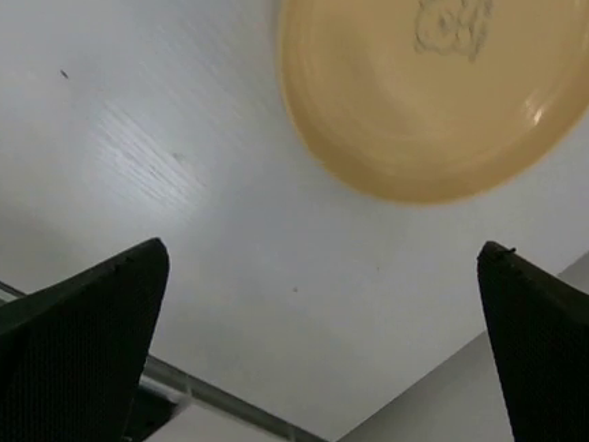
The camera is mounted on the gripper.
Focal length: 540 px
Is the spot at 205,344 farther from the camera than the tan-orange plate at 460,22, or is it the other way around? Probably the spot at 205,344.
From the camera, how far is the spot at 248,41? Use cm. The spot at 248,41 sits about 25.2 cm away.
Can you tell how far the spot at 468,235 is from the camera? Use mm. The spot at 468,235 sits about 372 mm away.
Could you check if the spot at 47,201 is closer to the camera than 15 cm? no
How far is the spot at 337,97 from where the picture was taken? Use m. The spot at 337,97 sits about 0.275 m away.
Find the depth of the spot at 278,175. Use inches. It's roughly 11.9 in from the lens.
